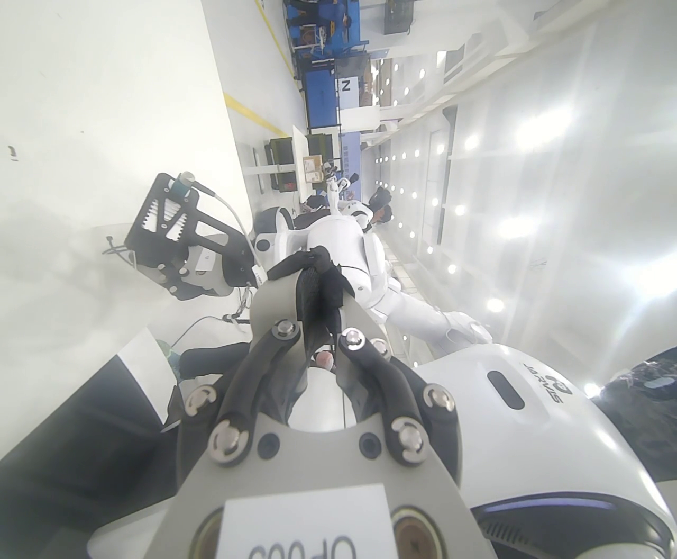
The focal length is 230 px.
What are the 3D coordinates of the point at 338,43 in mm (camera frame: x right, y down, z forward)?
(238, -4444, 4482)

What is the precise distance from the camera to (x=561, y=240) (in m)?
3.86

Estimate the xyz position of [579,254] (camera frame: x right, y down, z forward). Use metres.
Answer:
(3.963, -0.365, 3.674)

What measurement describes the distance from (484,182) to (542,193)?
1077 mm

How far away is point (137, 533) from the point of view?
404 millimetres

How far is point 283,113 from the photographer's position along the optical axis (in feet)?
12.70

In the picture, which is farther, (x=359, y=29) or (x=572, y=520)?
(x=359, y=29)

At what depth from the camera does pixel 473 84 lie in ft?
15.97

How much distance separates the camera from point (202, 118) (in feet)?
1.63

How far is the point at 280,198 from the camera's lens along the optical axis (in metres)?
3.29

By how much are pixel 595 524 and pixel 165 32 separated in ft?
3.04

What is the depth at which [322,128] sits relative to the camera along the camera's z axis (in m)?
5.44

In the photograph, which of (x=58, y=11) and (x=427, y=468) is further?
(x=58, y=11)

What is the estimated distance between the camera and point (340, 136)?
552.0 cm

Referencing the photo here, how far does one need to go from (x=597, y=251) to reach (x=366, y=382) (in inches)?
208.34

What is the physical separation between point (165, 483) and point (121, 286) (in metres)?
0.52

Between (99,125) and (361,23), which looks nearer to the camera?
(99,125)

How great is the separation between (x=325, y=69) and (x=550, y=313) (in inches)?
248.94

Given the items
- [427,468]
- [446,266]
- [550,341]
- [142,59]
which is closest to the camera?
[427,468]

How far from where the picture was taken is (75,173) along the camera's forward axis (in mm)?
251

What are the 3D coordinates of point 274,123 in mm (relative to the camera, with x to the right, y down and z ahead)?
(-726, -2204, 3363)

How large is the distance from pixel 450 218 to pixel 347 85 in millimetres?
3831

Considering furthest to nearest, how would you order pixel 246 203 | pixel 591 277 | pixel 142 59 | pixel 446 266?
pixel 446 266 → pixel 591 277 → pixel 246 203 → pixel 142 59
